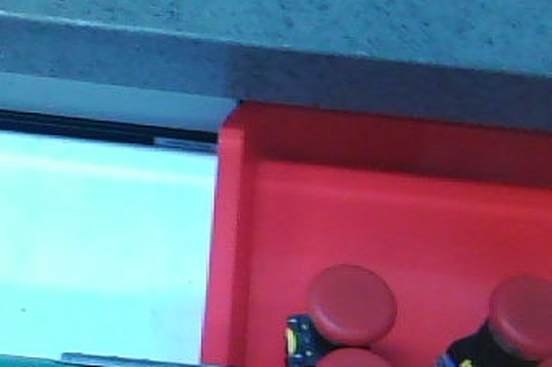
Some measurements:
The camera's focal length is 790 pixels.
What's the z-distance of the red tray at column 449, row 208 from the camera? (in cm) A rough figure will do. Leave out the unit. 45
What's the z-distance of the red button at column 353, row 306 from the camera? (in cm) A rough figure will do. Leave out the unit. 33
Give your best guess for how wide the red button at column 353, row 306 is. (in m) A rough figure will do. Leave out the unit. 0.04
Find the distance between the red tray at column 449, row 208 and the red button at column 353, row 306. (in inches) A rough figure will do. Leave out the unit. 6
